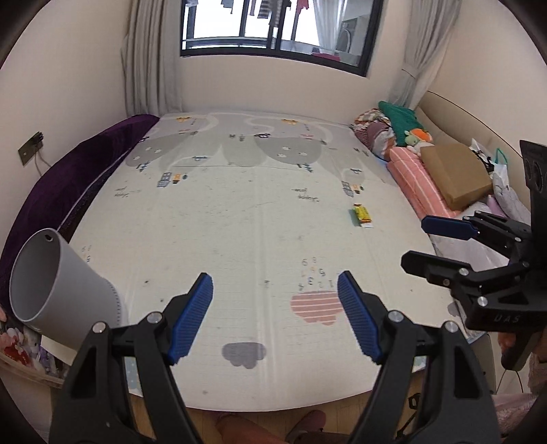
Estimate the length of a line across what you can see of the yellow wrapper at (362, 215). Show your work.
Physical size: about 9.0 cm
Opposite edges: (356, 203), (366, 223)
Apparent size = sqrt((366 - 356)^2 + (223 - 203)^2) = 22 px
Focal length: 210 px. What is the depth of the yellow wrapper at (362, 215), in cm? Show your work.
Depth = focal length * physical size / apparent size = 210 * 9.0 / 22 = 85.9 cm
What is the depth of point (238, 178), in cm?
86.8
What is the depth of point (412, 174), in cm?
92.7
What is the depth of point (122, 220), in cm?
64.0
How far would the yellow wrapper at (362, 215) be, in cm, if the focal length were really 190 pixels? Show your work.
Depth = focal length * physical size / apparent size = 190 * 9.0 / 22 = 77.7 cm
